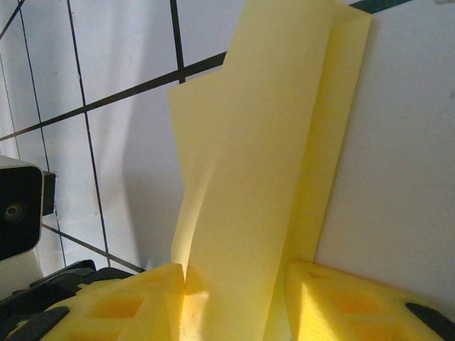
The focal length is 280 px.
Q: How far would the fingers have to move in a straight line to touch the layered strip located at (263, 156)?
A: 41 mm.
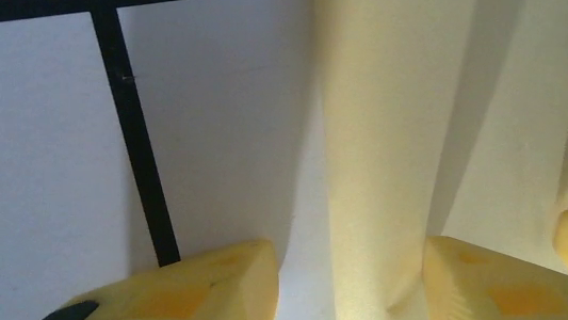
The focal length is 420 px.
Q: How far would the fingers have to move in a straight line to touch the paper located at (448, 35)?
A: 59 mm.
